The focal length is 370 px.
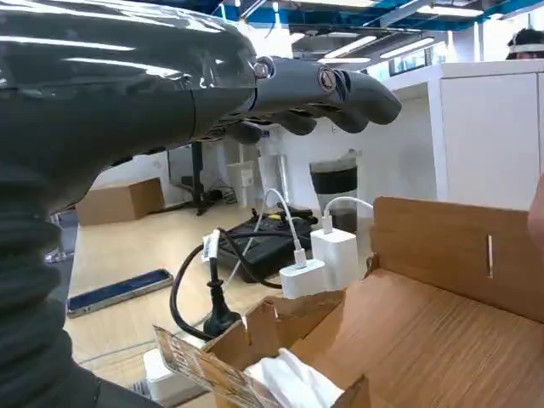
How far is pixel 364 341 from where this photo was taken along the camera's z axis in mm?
232

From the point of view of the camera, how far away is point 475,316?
0.689 feet

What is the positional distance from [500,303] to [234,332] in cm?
16.8

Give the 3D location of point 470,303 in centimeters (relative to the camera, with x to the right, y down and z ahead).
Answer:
(12.8, 6.4, 22.2)

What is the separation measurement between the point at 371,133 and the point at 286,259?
1.152 ft

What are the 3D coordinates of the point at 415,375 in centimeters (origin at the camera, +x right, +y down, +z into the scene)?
(7.9, 9.4, 19.2)

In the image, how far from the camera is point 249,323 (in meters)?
0.25

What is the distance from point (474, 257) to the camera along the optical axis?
0.22 metres

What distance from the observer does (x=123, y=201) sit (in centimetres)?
130.6

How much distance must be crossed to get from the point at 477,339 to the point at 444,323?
23 millimetres

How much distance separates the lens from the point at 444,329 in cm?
21.2

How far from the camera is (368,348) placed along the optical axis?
225mm

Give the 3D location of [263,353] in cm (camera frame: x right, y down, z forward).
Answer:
(-0.5, 10.2, 25.0)

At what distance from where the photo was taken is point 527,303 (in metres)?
0.19

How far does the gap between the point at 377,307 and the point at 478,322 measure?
69 millimetres

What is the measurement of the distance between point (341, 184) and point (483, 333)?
47.2 cm

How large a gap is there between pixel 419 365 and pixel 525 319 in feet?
0.22

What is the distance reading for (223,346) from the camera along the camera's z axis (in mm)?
238
